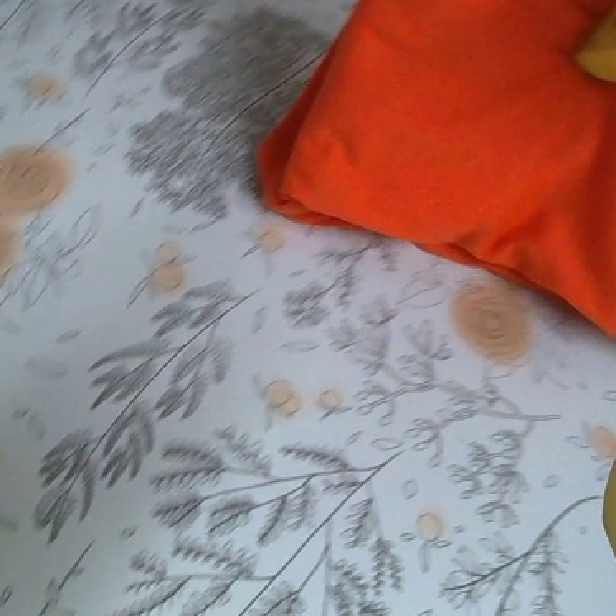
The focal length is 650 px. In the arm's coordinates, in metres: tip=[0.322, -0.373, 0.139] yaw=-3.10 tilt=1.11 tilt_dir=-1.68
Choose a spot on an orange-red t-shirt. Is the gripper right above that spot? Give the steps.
Orange-red t-shirt: pixel (517, 136)
Going straight down, the gripper lands at: (167, 606)
Offset right in the picture ≈ 0.114 m
Offset up in the picture ≈ 0.158 m
Picture right, in the arm's axes = (cos(yaw), sin(yaw)) = (cos(-3.10), sin(-3.10)) = (-0.999, -0.042)
Picture up, in the arm's axes = (-sin(yaw), cos(yaw)) = (0.042, -0.999)
Move = offset right × picture right + offset up × picture up = 0.114 × (-0.999, -0.042) + 0.158 × (0.042, -0.999) = (-0.107, -0.163) m
Goal = tip + move = (0.322, -0.373) + (-0.107, -0.163) = (0.215, -0.536) m
Distance to move = √((-0.107)² + (-0.163)²) = 0.195 m
Lined up (within 0.02 m)? 0.195 ≥ 0.02, so no
